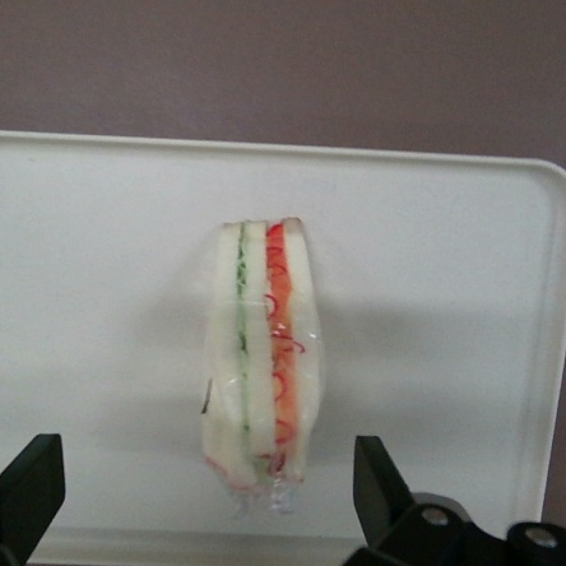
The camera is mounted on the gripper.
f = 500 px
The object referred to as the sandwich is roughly 14.6 cm long.
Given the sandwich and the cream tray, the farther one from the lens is the cream tray.
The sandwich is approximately 5.7 cm in width.
